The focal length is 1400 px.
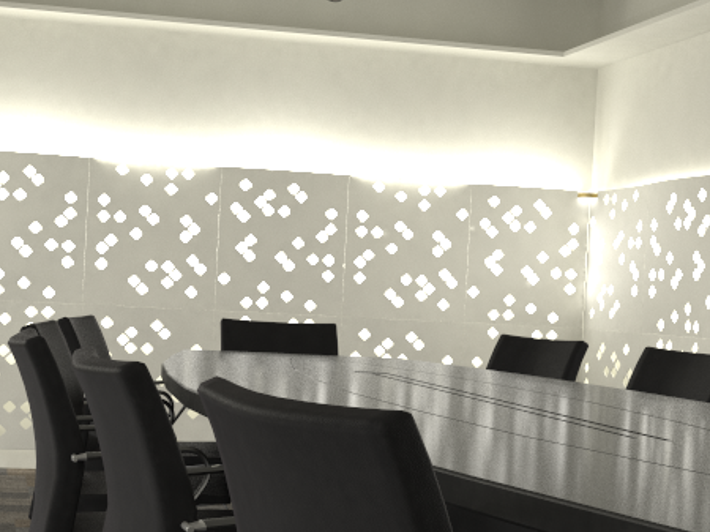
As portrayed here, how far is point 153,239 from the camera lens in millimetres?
6231

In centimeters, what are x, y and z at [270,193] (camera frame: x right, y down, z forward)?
(-39, -34, 652)

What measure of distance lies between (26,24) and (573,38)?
2625mm

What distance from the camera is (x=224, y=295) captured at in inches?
249

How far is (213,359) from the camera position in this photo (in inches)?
156

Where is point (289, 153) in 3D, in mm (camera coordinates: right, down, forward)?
(-308, -522, 6546)

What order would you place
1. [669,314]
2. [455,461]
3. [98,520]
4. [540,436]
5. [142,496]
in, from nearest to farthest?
[455,461] < [142,496] < [540,436] < [98,520] < [669,314]

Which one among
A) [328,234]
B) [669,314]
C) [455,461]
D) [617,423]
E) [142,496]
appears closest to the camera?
[455,461]

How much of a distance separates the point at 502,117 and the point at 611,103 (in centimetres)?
51

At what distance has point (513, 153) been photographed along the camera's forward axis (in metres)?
6.84

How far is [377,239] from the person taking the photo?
651 centimetres

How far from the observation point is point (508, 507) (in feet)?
5.10

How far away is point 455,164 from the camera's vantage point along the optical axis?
6.76 metres

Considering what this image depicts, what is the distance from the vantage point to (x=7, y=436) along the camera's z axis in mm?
6035

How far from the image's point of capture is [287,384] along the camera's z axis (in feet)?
10.0

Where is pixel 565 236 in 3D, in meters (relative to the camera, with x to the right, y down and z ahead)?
(1.00, -0.14, 6.75)

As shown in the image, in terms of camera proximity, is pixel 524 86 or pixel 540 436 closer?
pixel 540 436

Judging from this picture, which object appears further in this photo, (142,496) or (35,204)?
(35,204)

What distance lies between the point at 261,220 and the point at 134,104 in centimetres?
78

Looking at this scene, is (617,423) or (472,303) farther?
(472,303)

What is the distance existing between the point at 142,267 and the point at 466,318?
1543 millimetres

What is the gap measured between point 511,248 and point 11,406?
244 centimetres

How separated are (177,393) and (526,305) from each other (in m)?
3.95
